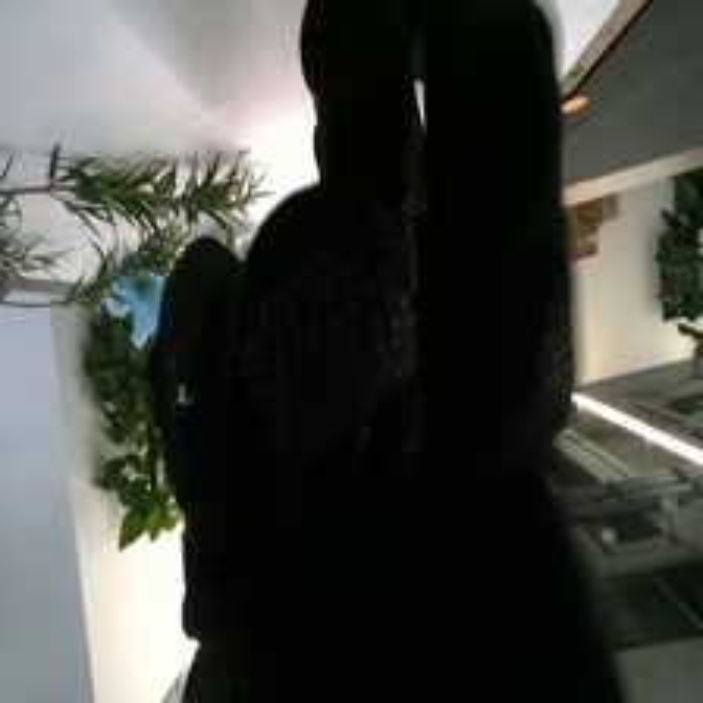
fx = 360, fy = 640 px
Of the pair the blue flower near [139, 302] and the narrow-leaved sprig near [174, 196], the one farther out is the blue flower.
The straight-line distance between the blue flower near [139, 302] and the surface at [161, 155] is 0.119 meters.
The estimated distance from the surface at [221, 167] to the narrow-leaved sprig near [174, 196] is 0.021 meters.
The actual distance between the surface at [236, 193] and the surface at [127, 296] is close to 0.116 meters.
